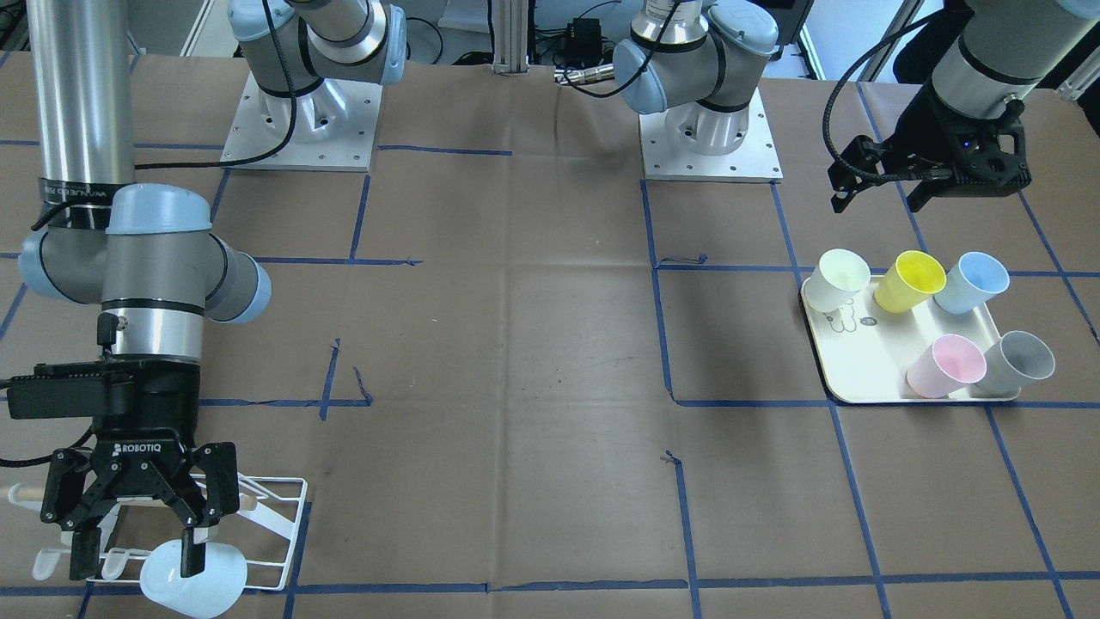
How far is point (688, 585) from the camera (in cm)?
74.5
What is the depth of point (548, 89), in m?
1.150
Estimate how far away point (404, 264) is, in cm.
96.0
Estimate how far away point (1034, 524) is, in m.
0.804
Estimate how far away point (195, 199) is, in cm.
52.7
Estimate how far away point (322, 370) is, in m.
0.866
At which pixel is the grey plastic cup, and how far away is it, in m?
(1017, 358), 0.879 m
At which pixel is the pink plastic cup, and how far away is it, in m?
(952, 363), 0.875 m
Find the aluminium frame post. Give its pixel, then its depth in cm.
(510, 18), 109.0 cm
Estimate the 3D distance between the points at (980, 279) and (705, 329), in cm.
44.1
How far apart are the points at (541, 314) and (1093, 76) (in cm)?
123.8
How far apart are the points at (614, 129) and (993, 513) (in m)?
0.843
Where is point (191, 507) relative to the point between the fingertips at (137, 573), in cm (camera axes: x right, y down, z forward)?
4.8, -5.6, -0.6
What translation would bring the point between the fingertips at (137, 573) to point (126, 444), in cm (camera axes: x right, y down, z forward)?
-1.2, -10.3, 0.5
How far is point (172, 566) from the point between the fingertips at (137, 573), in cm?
10.9
